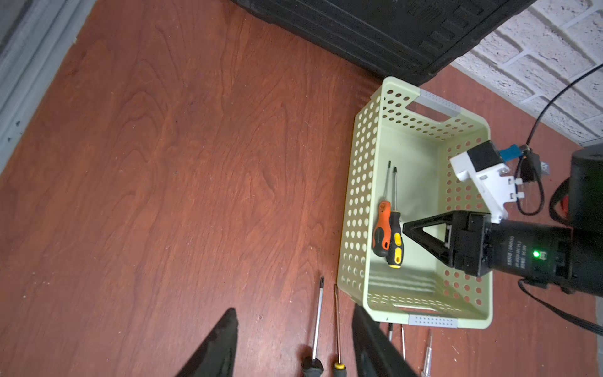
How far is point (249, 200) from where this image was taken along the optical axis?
0.984ft

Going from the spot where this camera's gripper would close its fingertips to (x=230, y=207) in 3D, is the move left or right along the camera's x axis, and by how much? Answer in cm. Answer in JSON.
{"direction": "left", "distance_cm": 9.3}

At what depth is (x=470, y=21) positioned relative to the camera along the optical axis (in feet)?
0.88

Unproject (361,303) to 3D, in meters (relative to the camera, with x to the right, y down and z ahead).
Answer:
(0.072, 0.121, 0.243)

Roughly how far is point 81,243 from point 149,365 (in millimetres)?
152

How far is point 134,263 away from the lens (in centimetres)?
25.1

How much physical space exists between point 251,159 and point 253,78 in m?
0.12

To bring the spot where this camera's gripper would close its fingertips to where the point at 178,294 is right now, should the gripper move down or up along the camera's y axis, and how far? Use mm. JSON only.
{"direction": "down", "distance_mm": 69}

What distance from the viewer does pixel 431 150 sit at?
0.41m

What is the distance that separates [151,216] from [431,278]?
1.451 ft

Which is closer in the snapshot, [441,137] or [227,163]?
[227,163]

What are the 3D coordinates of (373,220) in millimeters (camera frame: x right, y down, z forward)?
(127, 47, 354)

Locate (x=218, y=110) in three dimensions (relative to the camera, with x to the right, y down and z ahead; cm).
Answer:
(-11.5, -10.9, 30.6)

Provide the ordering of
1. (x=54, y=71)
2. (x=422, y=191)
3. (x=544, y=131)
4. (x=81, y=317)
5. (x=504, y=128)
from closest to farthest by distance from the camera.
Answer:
(x=81, y=317) → (x=54, y=71) → (x=422, y=191) → (x=504, y=128) → (x=544, y=131)

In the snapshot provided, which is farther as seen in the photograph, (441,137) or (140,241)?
(441,137)

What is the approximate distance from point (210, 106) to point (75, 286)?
0.833 feet

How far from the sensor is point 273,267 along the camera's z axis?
0.30 m

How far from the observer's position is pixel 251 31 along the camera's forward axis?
1.108 ft

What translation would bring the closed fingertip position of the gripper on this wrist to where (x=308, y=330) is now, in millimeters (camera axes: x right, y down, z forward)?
(14, 134, 202)

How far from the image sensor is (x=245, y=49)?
331 millimetres

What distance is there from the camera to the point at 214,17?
1.063 feet

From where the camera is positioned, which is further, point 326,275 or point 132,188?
point 326,275

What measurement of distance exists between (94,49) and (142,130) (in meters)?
0.12

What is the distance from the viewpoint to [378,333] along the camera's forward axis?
7.4 centimetres

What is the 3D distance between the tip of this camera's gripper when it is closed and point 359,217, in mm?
211

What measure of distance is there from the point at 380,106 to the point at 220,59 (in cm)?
24.4

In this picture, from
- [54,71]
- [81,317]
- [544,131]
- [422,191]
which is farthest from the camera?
[544,131]
